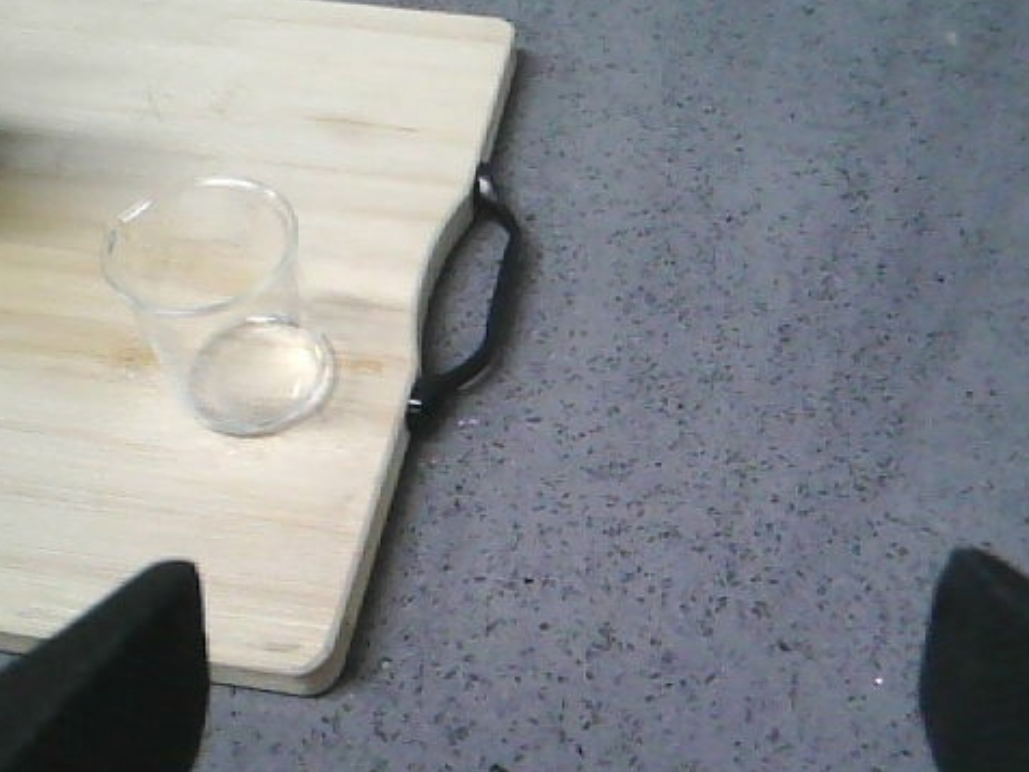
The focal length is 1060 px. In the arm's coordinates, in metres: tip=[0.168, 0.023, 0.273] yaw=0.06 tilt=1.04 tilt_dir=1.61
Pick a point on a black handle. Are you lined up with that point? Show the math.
Black handle: at (504, 290)
Spot straight below the gripper: below the image
Gap right in the image ~ -0.019 m
Gap up in the image ~ 0.185 m
Image right, in the arm's axes = (cos(yaw), sin(yaw)) = (cos(0.06), sin(0.06)) = (0.998, 0.060)
Image up, in the arm's axes = (-sin(yaw), cos(yaw)) = (-0.060, 0.998)
Move = gap right * image right + gap up * image up = -0.019 * (0.998, 0.060) + 0.185 * (-0.060, 0.998) = (-0.030, 0.183) m
Target = tip + move = (0.168, 0.023) + (-0.030, 0.183) = (0.138, 0.206) m
Distance to move = sqrt((-0.030)**2 + 0.183**2) = 0.185 m
Lined up (within 0.02 m)? 0.185 >= 0.02, so no
